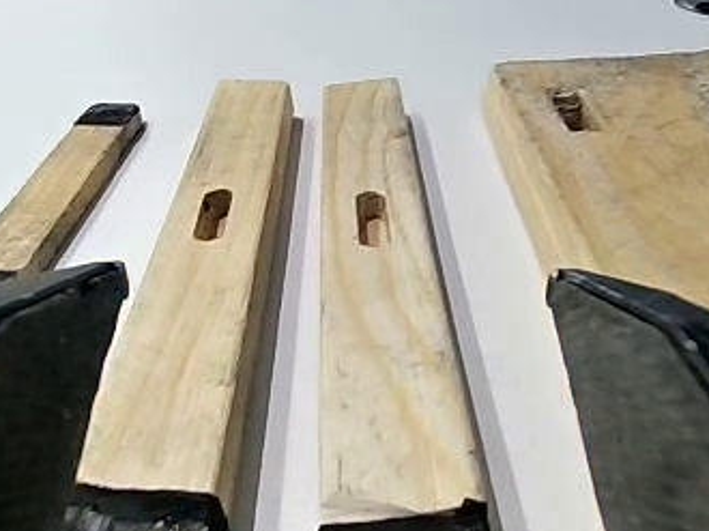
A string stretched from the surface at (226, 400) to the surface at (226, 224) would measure 7.3 cm.
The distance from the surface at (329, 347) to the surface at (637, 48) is 27.9 cm.
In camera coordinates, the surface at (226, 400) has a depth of 15.8 cm.
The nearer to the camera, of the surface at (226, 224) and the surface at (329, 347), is the surface at (329, 347).
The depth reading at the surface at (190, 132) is 30.5 cm.
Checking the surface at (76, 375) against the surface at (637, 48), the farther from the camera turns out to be the surface at (637, 48).
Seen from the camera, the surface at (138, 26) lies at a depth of 41.0 cm.
